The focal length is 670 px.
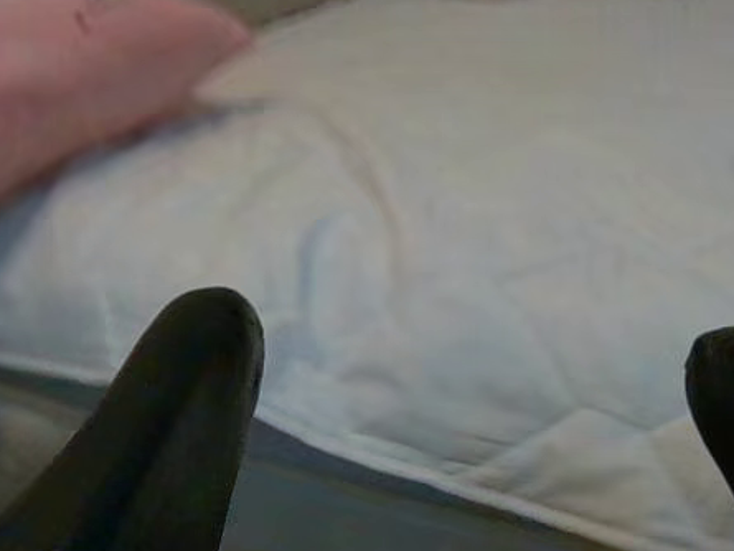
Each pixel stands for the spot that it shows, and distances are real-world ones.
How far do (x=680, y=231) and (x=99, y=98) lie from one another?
0.462 m

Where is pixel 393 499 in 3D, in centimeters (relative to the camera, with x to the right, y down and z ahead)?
(1.5, 12.3, 36.5)

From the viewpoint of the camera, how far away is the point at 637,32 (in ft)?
2.858

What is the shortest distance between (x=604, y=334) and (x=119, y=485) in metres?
0.321

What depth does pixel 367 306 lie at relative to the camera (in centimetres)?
39.8

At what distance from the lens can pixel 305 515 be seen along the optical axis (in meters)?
0.405

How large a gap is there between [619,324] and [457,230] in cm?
13.2

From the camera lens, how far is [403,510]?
0.366 m

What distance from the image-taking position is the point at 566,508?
313 mm

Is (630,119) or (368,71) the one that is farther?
(368,71)

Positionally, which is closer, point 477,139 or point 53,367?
point 53,367

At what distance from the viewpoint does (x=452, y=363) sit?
357mm

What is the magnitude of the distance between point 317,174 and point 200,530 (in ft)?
1.560

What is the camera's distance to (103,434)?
68 millimetres

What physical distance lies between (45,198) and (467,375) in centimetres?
37.8

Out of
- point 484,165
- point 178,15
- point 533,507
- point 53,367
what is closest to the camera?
point 533,507

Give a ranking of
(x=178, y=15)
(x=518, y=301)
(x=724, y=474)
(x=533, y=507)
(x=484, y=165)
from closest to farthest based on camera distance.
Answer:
(x=724, y=474) → (x=533, y=507) → (x=518, y=301) → (x=484, y=165) → (x=178, y=15)

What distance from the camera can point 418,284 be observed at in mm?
402

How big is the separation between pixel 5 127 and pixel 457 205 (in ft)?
1.083

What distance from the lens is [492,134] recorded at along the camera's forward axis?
1.907 feet

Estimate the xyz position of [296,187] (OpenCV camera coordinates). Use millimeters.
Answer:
(-53, -67, 522)

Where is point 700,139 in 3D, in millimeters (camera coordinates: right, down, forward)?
(272, -111, 529)

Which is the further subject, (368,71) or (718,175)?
(368,71)
